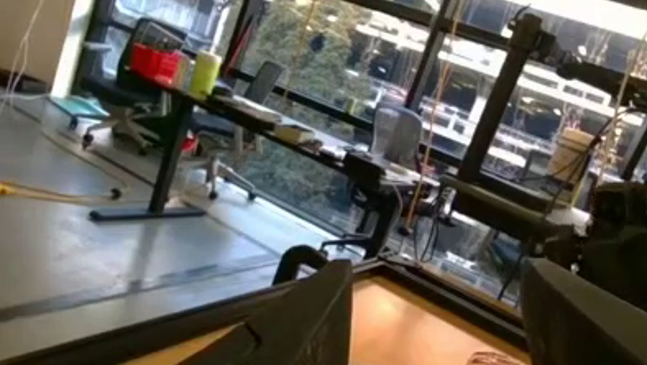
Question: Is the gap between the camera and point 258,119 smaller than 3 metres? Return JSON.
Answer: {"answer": true}

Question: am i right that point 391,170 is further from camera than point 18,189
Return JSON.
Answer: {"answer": false}

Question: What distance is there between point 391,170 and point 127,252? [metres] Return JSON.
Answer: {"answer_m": 1.07}

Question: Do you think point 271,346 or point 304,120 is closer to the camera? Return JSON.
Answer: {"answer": "point 271,346"}

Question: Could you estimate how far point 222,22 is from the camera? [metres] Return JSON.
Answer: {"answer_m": 3.52}

